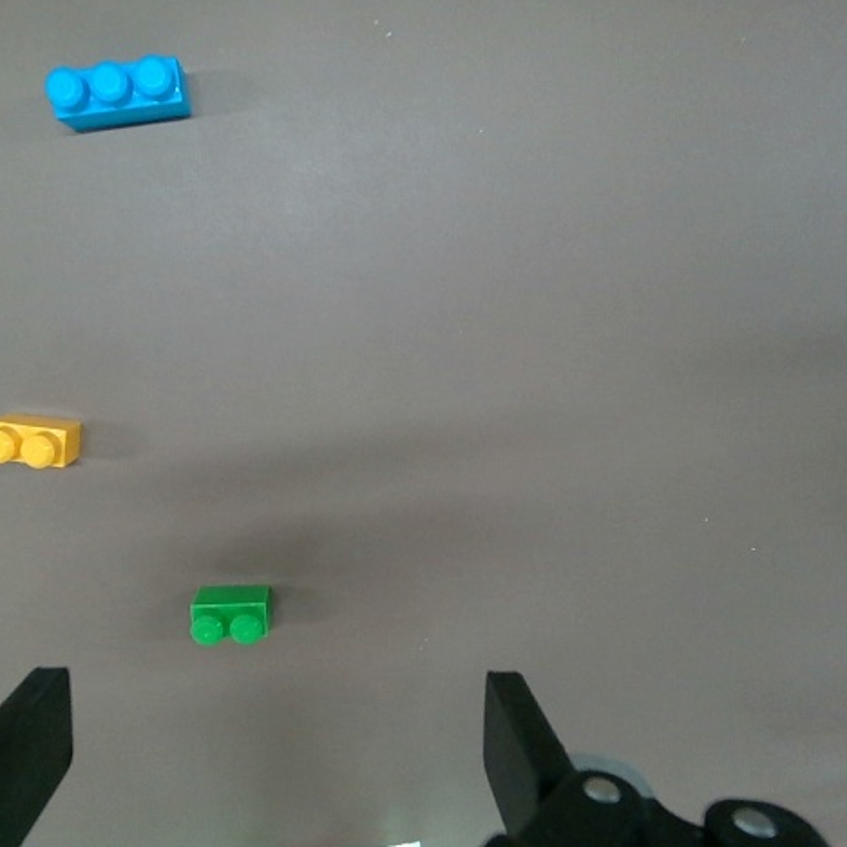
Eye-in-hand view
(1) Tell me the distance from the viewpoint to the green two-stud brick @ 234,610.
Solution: 58.4 centimeters
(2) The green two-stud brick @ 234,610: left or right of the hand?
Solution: Left
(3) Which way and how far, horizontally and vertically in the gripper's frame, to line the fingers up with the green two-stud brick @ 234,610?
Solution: Left by 6.7 centimeters, down by 13.3 centimeters
